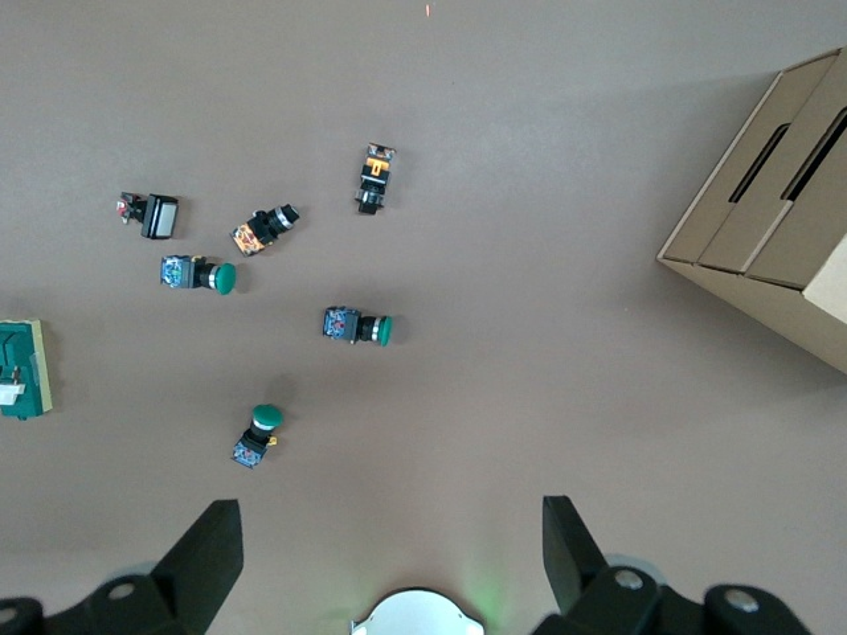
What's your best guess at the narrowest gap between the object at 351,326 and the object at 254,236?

3.8 inches

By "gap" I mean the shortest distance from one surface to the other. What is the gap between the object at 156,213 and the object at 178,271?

0.8 inches

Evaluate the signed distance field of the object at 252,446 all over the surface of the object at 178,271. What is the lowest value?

5.7 inches

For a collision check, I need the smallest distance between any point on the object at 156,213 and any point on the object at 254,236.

2.8 inches

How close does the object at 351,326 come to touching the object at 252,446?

4.8 inches

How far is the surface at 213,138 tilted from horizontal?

0 deg

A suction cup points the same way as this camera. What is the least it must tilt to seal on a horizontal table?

12 deg

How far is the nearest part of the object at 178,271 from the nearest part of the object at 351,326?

4.4 inches

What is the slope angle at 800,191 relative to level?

88 deg

